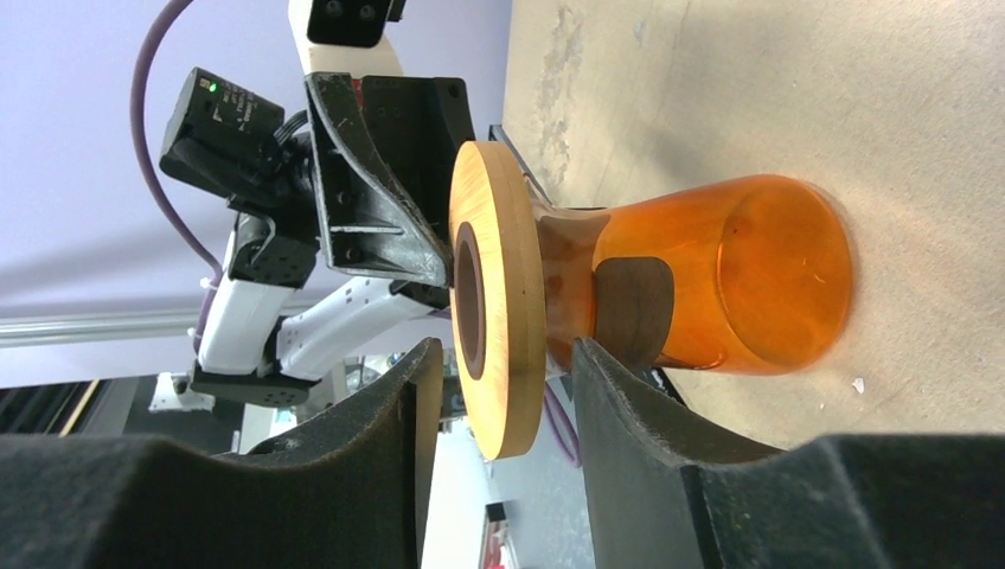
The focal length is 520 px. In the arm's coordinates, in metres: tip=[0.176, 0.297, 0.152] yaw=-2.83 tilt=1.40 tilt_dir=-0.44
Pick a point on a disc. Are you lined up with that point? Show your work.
Disc: at (497, 293)
Going straight down, the gripper lands at: (894, 320)
Gap right in the image ≈ -0.006 m
Gap up in the image ≈ 0.014 m
Image right, in the arm's axes = (cos(yaw), sin(yaw)) = (cos(-2.83), sin(-2.83)) = (-0.952, -0.307)
Image up, in the arm's axes = (-sin(yaw), cos(yaw)) = (0.307, -0.952)
Move = gap right * image right + gap up * image up = -0.006 * (-0.952, -0.307) + 0.014 * (0.307, -0.952) = (0.010, -0.011) m
New position = tip + move = (0.176, 0.297) + (0.010, -0.011) = (0.186, 0.286) m
Length of the move = sqrt(0.010^2 + (-0.011)^2) = 0.015 m
Lined up (within 0.02 m)? 0.015 < 0.02, so yes
